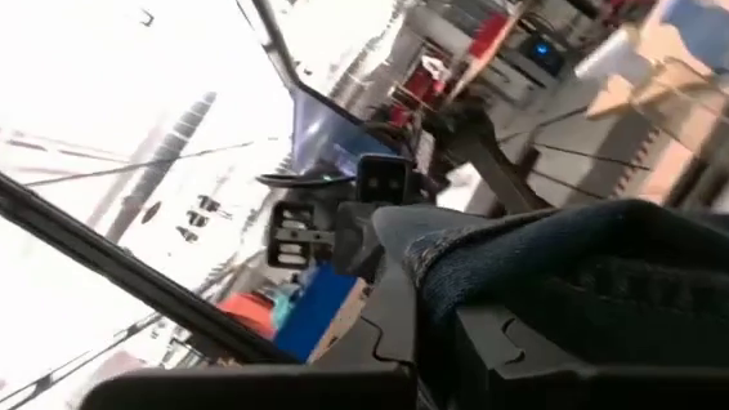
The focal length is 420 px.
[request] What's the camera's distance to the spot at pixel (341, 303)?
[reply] Roughly 193.6cm from the viewpoint.
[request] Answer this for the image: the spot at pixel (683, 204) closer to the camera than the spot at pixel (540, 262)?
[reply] no
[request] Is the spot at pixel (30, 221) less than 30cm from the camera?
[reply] no
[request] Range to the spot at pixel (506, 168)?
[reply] Somewhere near 65.3cm.
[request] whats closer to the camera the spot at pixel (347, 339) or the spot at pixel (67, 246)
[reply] It's the spot at pixel (347, 339).
